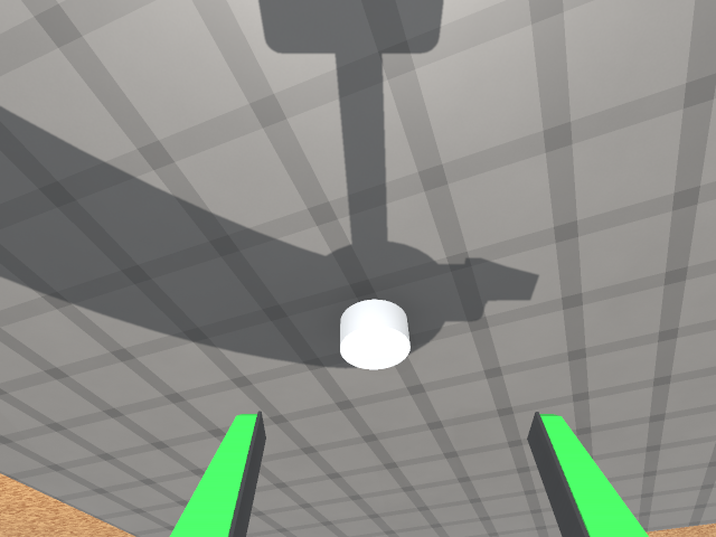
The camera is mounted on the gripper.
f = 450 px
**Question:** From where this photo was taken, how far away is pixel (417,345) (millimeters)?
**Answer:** 255

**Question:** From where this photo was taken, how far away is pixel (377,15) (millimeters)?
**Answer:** 142

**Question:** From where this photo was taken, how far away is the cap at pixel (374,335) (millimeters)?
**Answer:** 220

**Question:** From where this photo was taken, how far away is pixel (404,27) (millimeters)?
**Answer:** 145

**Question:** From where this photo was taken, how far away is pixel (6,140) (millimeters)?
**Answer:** 169

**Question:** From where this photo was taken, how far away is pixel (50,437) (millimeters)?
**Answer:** 320

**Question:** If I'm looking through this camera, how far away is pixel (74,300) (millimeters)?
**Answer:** 227

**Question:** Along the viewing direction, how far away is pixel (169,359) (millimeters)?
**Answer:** 260

